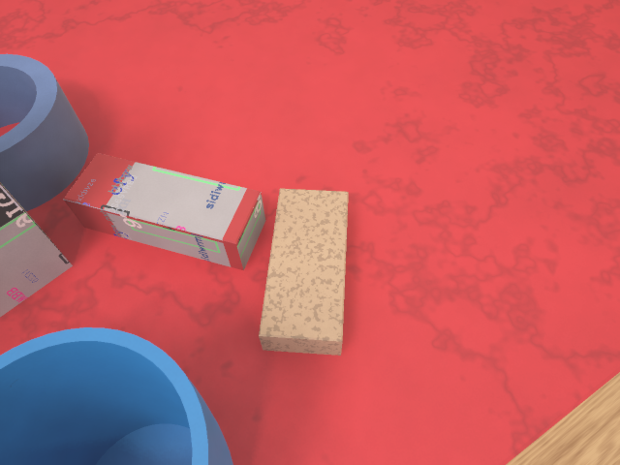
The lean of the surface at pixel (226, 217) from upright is 90 deg.
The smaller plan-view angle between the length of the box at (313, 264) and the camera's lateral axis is 86 deg.
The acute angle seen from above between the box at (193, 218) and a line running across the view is 17 deg.
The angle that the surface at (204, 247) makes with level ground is 90 deg.
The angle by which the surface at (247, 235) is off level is 90 deg.
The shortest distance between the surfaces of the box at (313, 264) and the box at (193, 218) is 0.9 centimetres.
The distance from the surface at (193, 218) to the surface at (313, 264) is 7.0 centimetres.
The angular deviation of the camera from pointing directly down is 34 deg.
